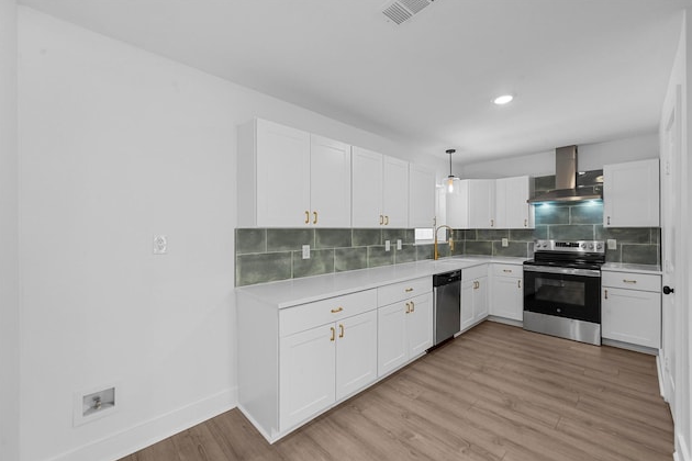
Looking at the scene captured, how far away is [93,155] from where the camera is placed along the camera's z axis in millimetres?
1834

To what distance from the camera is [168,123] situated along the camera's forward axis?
2.12m

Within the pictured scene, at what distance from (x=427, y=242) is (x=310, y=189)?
2.66 metres

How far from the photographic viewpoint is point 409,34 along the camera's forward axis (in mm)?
1825

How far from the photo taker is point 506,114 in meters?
3.11

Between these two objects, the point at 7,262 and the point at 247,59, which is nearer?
the point at 7,262

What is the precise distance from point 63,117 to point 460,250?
537cm

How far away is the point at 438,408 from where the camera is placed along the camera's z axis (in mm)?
2330

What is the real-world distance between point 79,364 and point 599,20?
11.9ft

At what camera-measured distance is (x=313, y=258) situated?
2.98 meters

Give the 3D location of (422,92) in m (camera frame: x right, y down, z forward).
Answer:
(0.67, -1.21, 2.62)

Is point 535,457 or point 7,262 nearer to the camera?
point 7,262

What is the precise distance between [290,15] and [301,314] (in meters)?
1.82

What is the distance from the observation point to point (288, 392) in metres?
1.99

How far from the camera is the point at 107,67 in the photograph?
1879 mm

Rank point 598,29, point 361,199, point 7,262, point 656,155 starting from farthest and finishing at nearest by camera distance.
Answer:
point 656,155, point 361,199, point 598,29, point 7,262

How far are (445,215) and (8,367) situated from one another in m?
5.04

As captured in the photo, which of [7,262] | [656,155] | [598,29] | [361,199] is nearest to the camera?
[7,262]

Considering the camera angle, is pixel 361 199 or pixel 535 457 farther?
pixel 361 199

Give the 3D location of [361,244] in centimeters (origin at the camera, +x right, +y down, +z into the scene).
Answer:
(19, 16, 351)

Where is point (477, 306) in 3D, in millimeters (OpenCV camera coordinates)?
(1845, 1074, 4195)

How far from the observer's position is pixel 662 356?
2924mm

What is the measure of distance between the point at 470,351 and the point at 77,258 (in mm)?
3631
